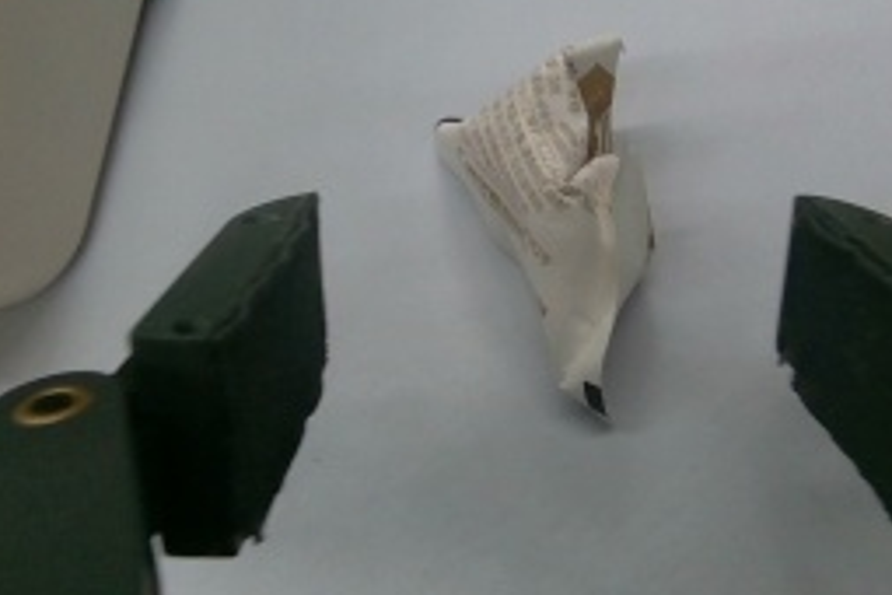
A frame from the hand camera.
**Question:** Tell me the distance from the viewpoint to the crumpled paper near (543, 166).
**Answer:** Around 11.4 centimeters.

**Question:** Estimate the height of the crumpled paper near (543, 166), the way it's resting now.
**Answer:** It's 2.9 centimeters tall.

